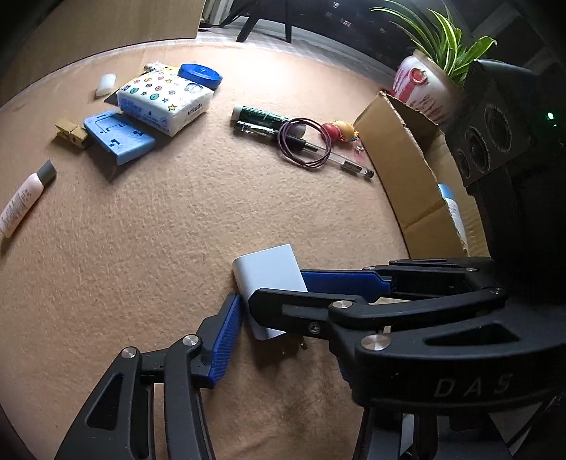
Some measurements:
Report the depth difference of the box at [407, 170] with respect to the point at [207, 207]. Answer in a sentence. The offset in depth of the box at [407, 170] relative to the point at [207, 207] is 4.6 cm.
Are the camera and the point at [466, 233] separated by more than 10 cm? Yes
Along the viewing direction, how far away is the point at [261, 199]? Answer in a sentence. From the viewpoint of this photo, the point at [261, 199] is 15.5 cm away.
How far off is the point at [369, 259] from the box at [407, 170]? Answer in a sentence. The vector from the box at [407, 170] to the point at [369, 259] has a length of 9.9 cm.
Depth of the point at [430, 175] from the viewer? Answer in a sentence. Measured from the camera, the point at [430, 175] is 15.7 cm away.
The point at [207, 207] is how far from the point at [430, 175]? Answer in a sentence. The distance from the point at [430, 175] to the point at [207, 207] is 18.8 cm.
